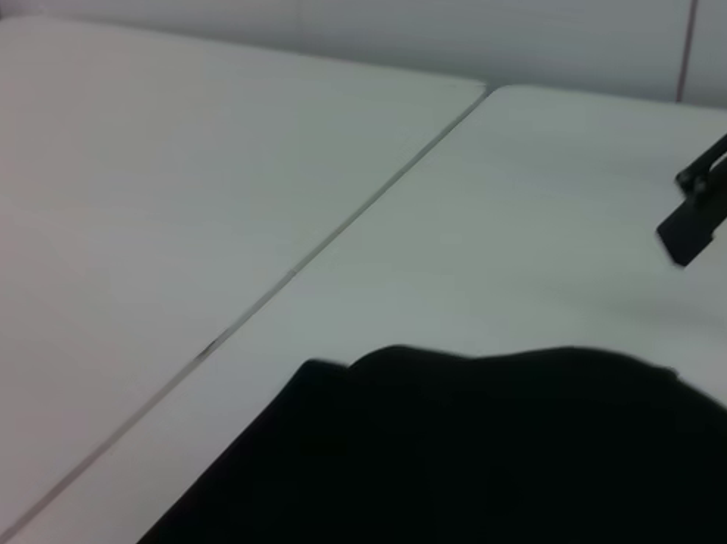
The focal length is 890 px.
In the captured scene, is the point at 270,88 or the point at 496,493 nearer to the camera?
the point at 496,493

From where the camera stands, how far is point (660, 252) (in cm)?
56.4

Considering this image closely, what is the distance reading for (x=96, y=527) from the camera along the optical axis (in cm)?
37.7

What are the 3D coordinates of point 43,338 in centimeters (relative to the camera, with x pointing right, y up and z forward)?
(-17.3, -3.6, 49.0)

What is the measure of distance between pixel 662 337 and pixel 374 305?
0.521 ft

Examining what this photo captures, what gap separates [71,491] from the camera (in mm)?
393

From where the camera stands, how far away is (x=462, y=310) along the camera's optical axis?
510 mm

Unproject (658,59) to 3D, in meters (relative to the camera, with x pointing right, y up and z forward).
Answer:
(0.263, 0.190, 0.797)

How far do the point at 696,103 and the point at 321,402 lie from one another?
0.54 meters

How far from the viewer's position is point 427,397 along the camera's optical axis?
419mm

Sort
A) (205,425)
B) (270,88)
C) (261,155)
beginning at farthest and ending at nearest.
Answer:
(270,88)
(261,155)
(205,425)

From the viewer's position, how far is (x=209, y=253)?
22.33 inches

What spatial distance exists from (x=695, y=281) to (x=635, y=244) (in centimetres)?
5.2

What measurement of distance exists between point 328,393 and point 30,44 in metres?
0.69

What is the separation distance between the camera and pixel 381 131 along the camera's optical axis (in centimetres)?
73.8

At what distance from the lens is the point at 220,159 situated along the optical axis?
0.69 m

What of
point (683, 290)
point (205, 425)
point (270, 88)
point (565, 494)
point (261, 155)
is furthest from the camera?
point (270, 88)

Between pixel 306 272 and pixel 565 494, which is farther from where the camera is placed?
pixel 306 272

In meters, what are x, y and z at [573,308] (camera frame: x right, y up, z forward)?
(0.120, -0.021, 0.511)

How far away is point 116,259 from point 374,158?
223 millimetres

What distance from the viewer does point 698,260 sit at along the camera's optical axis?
55.1cm

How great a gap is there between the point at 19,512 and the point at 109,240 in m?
0.23

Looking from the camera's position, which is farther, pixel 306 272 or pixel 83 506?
pixel 306 272
